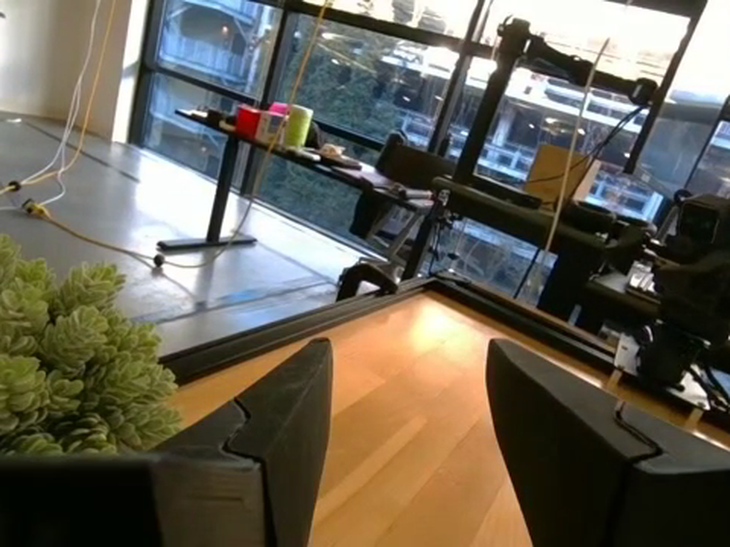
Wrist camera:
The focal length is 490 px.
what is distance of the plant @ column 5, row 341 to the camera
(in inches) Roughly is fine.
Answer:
7 in.
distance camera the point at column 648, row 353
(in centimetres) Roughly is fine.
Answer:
Somewhere near 71 cm.
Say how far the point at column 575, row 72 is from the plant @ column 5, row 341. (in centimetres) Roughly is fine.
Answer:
Best guess: 128 cm.
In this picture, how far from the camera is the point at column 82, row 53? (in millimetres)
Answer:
I'd estimate 4512 mm.
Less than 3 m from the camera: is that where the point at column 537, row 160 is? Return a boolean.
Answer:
true
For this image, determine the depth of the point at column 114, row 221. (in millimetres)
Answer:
Estimated at 3166 mm.
